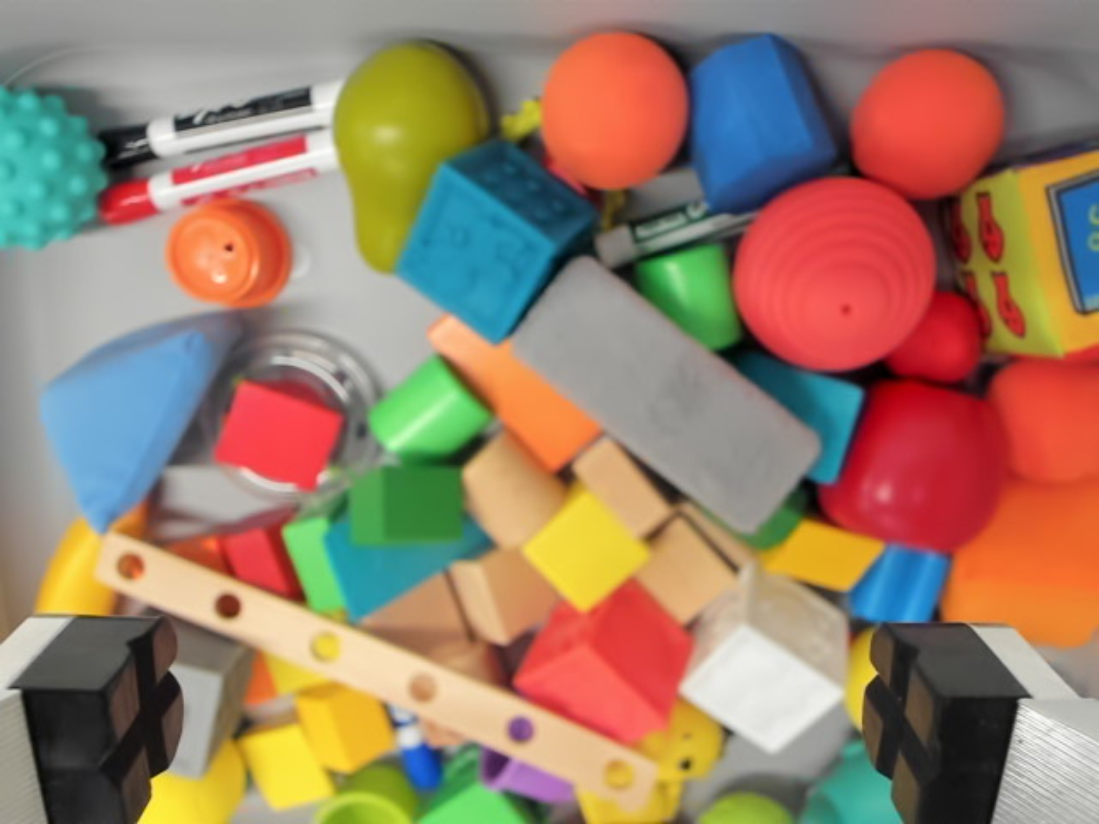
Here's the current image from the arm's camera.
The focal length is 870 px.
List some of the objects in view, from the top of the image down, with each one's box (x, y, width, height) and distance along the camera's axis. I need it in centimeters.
orange ball: [543, 33, 146, 156], 33.1 cm
blue textured cube: [690, 34, 148, 179], 33.8 cm
orange ball: [852, 50, 153, 149], 35.3 cm
black marker: [100, 81, 242, 87], 39.0 cm
teal spiky ball: [0, 88, 106, 161], 36.3 cm
red marker: [100, 130, 238, 95], 39.4 cm
blue textured cube: [398, 141, 200, 202], 33.3 cm
gray rectangular block: [513, 258, 306, 274], 35.0 cm
blue triangular block: [41, 312, 201, 220], 36.2 cm
blue textured cube: [733, 352, 132, 132], 37.0 cm
red cube: [215, 381, 128, 110], 41.1 cm
blue textured cube: [325, 513, 166, 108], 40.2 cm
red cube: [220, 513, 84, 88], 41.9 cm
wooden strip with holes: [96, 534, 562, 275], 40.8 cm
blue textured cube: [850, 544, 100, 79], 41.3 cm
white wooden cube: [680, 565, 168, 187], 39.1 cm
red cube: [513, 582, 179, 161], 38.9 cm
gray rectangular block: [170, 618, 82, 160], 39.2 cm

